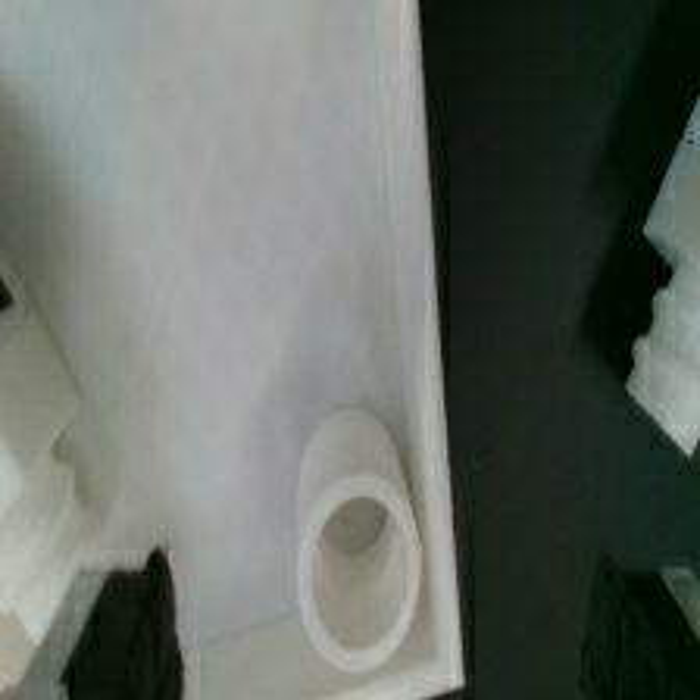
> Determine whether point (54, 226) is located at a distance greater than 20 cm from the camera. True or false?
False.
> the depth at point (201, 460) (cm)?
15.1 cm.
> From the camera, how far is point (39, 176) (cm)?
13.4 cm.
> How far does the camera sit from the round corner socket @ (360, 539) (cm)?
15.7 cm.
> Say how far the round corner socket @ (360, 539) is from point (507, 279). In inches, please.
2.5 in.
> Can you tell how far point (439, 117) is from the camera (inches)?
5.6 in.
